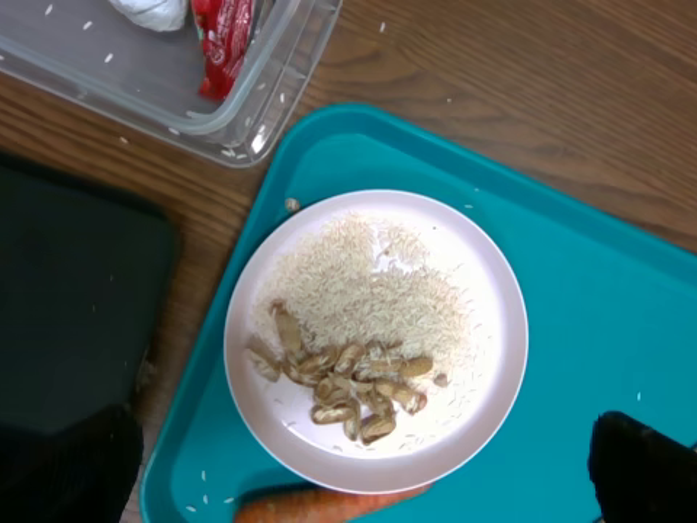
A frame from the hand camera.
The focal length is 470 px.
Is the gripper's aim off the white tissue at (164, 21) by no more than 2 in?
No
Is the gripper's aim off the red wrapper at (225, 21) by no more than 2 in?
No
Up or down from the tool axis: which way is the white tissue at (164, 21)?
up
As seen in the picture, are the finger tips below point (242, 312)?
Yes
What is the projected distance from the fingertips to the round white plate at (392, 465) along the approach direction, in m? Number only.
0.142
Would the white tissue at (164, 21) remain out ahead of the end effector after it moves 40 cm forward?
No
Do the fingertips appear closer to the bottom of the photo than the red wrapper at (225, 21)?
Yes
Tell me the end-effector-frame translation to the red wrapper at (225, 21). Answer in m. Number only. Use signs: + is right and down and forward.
-0.074, -0.078, 0.206
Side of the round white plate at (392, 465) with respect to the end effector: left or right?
right
